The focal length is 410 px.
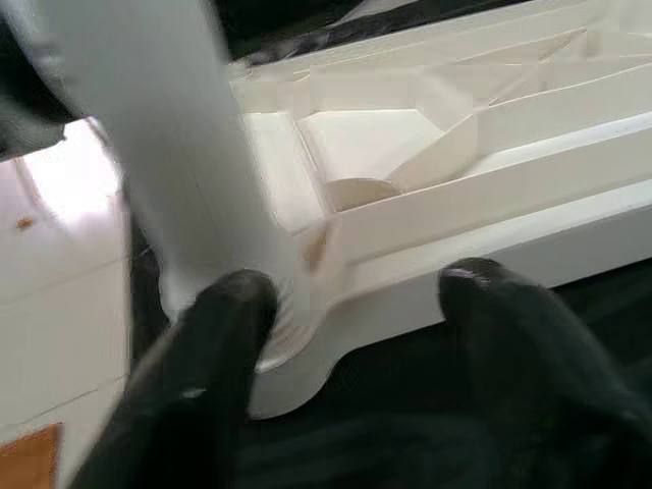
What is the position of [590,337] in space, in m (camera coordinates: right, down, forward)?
(0.041, 0.015, 0.064)

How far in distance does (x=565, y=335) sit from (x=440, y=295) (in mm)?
38

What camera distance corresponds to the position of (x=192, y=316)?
0.073m

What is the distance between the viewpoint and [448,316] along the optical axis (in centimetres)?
9.5

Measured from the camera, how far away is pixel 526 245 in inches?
5.56

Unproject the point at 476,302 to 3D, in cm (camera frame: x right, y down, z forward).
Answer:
(2.9, 1.2, 8.1)

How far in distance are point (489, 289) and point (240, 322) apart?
4.6 cm

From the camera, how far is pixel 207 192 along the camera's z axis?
0.317 feet

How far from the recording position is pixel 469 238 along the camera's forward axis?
0.145 meters

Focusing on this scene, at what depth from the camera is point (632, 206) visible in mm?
146

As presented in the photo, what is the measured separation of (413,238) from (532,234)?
4.1 cm

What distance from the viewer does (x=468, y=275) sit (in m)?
0.087

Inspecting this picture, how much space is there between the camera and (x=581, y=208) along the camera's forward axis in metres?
0.149

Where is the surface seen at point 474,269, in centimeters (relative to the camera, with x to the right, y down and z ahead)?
(3.1, 0.6, 8.8)

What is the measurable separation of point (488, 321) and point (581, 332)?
0.050ft

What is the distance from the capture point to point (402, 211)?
14.4 cm
